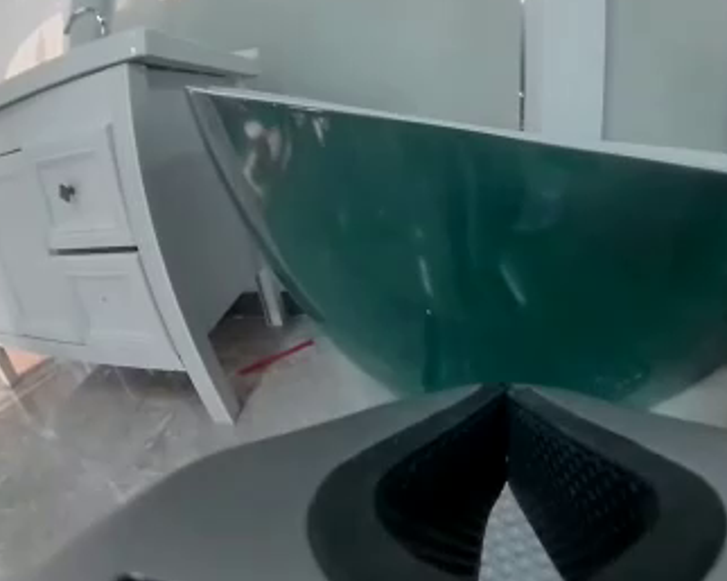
(1) Tell me the distance between the camera and point (529, 261). Use centimeters. Return JSON.
Solution: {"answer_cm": 31.3}
(2) Report the point-to-point distance between point (459, 23) and point (529, 261). Use centimeters. Return JSON.
Solution: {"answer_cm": 96.3}
(3) How far from the camera would you say point (473, 46) is? Use centimeters. Return JSON.
Solution: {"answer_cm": 86.9}
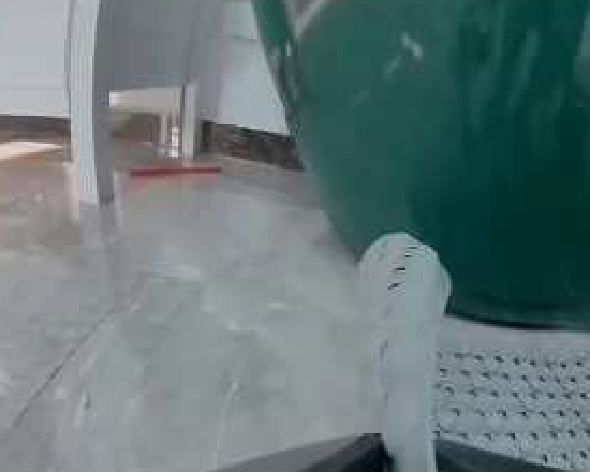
(4) Tell me the distance between the camera and point (215, 425). Use centimeters. Return JSON.
Solution: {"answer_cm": 23.7}
(5) Report the point-to-point distance between point (249, 61) and point (114, 138). Use centimeters. Return JSON.
Solution: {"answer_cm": 50.7}
(6) How far from the camera would you say point (561, 215) is? Use centimeters. Return JSON.
Solution: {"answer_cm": 28.2}
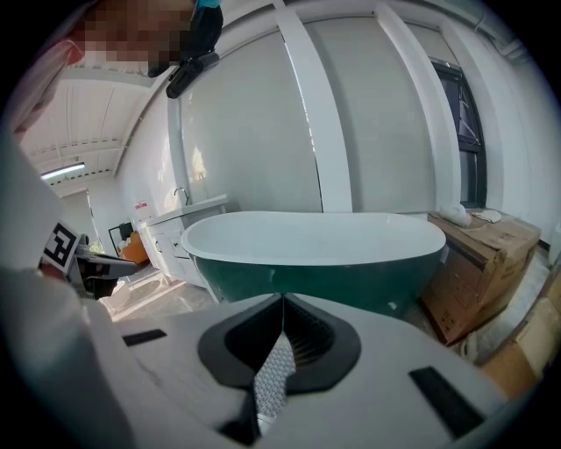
(7) Tell me the distance between the camera and point (195, 139). Use centimeters. Return JSON.
Solution: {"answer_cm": 121.7}
(8) Report the point-to-point distance between point (372, 218) and point (342, 288). Use centimeters. Return JSON.
Solution: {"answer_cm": 60.7}
(9) How far from the camera would you say point (313, 196) is? Use centimeters. Return JSON.
Solution: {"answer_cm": 107.7}
